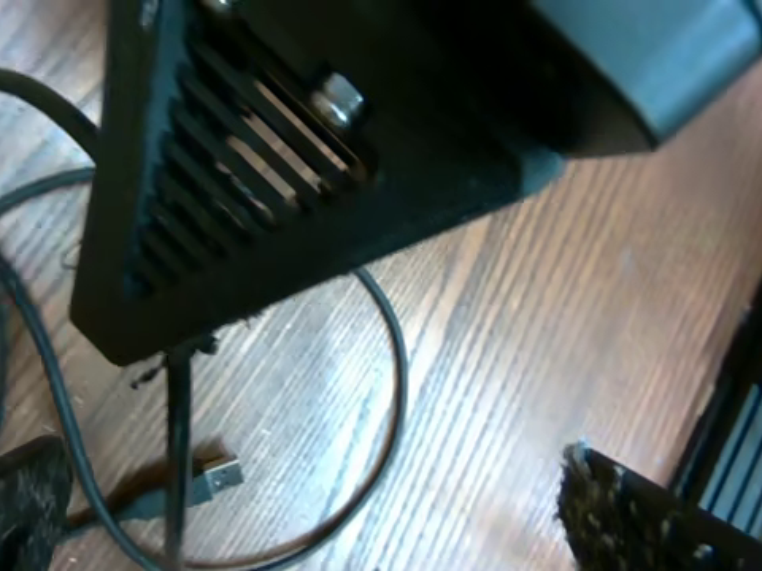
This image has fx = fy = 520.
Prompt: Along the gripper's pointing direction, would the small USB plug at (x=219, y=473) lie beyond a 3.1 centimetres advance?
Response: yes

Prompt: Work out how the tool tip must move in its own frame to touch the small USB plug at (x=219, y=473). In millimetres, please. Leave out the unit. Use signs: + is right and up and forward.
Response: -37, -74, 70

